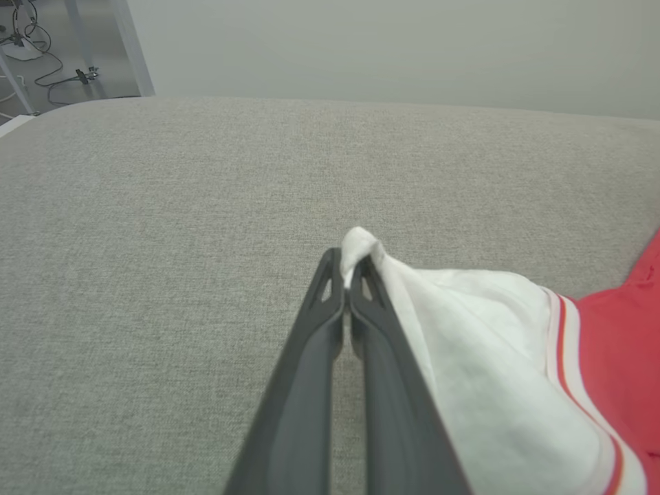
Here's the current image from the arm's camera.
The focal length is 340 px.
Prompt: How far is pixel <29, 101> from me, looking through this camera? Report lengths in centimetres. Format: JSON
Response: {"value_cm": 104.1}

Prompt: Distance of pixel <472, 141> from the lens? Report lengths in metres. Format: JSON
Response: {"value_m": 0.308}

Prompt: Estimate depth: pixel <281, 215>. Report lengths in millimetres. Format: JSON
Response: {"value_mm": 230}

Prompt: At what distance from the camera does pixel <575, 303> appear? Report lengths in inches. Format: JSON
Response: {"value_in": 7.3}

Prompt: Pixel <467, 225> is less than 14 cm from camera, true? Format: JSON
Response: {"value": false}

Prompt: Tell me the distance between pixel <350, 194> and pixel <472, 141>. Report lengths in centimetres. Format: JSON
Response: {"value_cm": 14.5}

